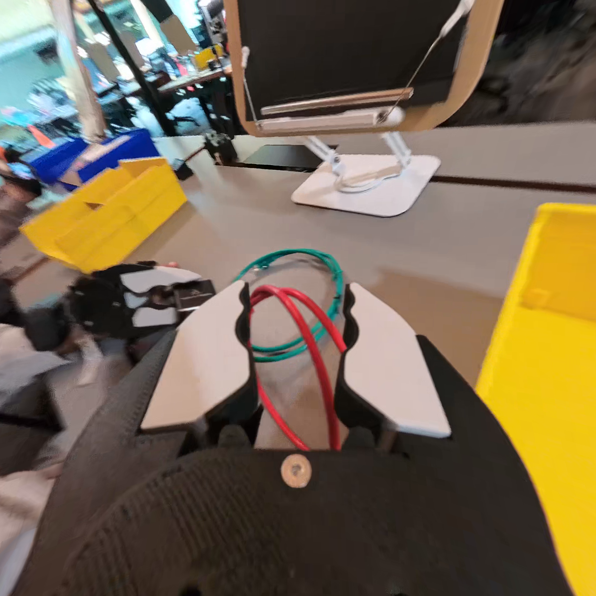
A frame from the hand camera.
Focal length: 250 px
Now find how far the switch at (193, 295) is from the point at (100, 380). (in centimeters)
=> ~18.1 cm.
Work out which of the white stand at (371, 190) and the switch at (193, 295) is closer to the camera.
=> The switch.
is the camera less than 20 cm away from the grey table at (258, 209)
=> No.
